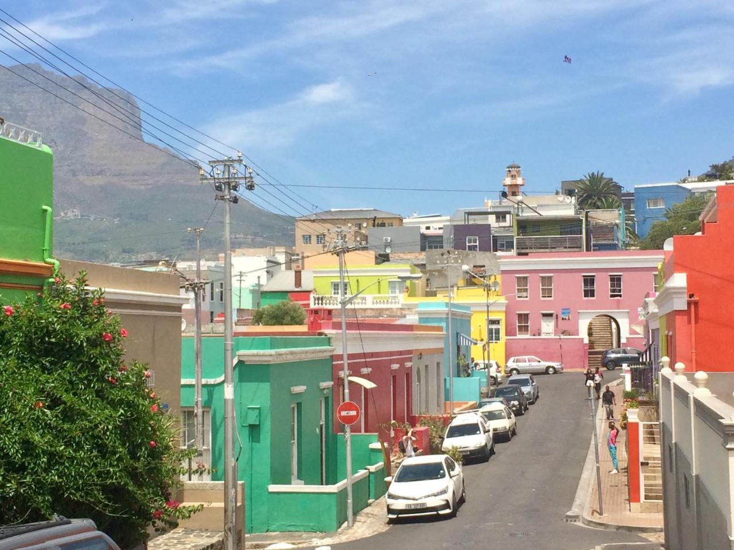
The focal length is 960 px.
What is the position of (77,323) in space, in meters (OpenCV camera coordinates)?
(-3.97, 0.67, 13.16)

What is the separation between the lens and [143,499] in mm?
13430

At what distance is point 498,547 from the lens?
1981 centimetres

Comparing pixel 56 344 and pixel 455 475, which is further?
pixel 455 475

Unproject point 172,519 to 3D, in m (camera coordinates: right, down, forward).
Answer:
(-3.18, 4.00, 15.64)

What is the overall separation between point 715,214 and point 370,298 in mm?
33154

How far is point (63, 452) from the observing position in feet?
39.9

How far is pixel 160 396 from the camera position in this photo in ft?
54.0

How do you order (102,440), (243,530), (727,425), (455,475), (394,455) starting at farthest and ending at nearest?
(394,455)
(455,475)
(243,530)
(102,440)
(727,425)

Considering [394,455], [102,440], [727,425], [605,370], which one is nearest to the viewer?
[727,425]

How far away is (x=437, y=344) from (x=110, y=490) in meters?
33.1

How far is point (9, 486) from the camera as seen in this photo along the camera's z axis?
1155 centimetres

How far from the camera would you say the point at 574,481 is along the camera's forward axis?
2902 cm

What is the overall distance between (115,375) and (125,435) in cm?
84

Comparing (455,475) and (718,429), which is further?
(455,475)

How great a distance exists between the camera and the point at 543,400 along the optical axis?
48844 millimetres

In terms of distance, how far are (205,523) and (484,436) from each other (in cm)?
1487

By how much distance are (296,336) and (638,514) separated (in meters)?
10.3

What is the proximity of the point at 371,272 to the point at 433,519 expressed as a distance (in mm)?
48665

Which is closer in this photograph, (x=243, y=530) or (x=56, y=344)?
(x=56, y=344)

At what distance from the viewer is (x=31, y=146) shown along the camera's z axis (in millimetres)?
15453

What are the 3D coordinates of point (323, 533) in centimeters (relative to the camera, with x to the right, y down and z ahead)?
(-102, 607, 2252)

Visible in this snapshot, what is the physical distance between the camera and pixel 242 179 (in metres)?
22.2
